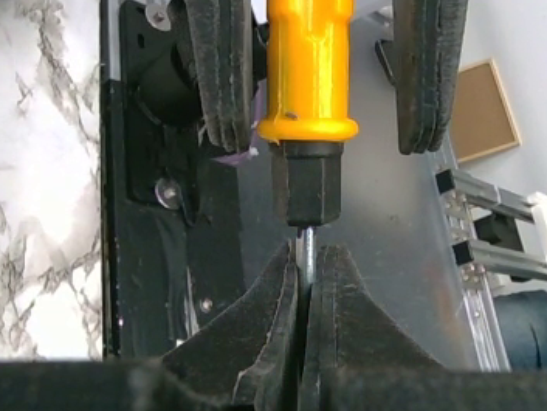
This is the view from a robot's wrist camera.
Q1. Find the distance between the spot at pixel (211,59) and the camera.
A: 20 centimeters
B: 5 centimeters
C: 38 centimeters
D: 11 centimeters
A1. D

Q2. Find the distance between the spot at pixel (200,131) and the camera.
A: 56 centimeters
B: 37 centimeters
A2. A

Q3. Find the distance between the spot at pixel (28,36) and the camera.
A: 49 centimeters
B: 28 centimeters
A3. A

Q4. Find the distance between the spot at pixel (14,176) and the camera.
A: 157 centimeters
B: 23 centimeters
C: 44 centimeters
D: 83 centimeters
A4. C

